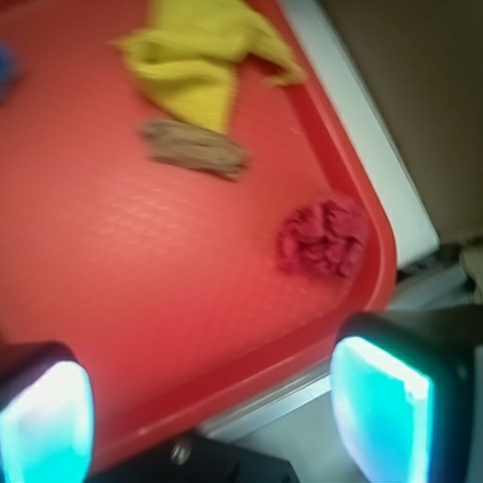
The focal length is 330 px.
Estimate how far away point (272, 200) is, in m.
0.205
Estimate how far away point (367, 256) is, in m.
0.199
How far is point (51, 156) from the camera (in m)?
0.193
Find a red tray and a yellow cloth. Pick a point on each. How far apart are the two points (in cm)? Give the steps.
Red tray: at (89, 246), depth ≈ 19.0 cm
Yellow cloth: at (181, 59), depth ≈ 18.2 cm
Gap across the image ≈ 11.7 cm
Depth gap = 19.0 − 18.2 = 0.8 cm
Distance = √(gap across the image² + depth gap²) = √(11.7² + 0.8²) = 11.7 cm
